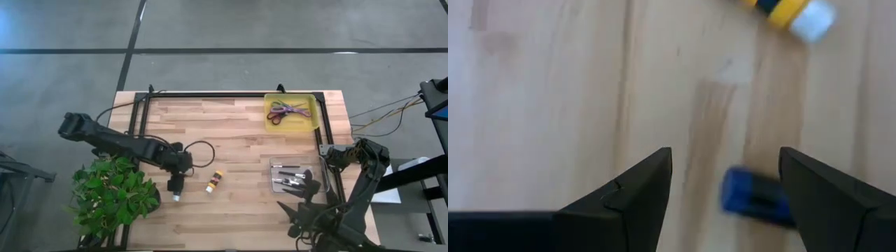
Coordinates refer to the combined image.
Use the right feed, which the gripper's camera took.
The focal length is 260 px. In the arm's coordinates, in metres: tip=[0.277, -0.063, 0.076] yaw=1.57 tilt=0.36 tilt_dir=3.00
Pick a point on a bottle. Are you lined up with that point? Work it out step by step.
Bottle: pixel (756, 199)
Where the gripper would land: (710, 137)
Offset right in the image ≈ 0.028 m
Offset up in the image ≈ -0.039 m
Image right, in the arm's axes = (cos(yaw), sin(yaw)) = (cos(1.57), sin(1.57)) = (0.001, 1.000)
Image up, in the arm's axes = (-sin(yaw), cos(yaw)) = (-1.000, 0.001)
Move = offset right × image right + offset up × image up = 0.028 × (0.001, 1.000) + (-0.039) × (-1.000, 0.001) = (0.039, 0.028) m
Target = tip + move = (0.277, -0.063) + (0.039, 0.028) = (0.316, -0.035) m
Distance to move = √(0.039² + 0.028²) = 0.048 m
Lined up (within 0.02 m)? 0.048 ≥ 0.02, so no
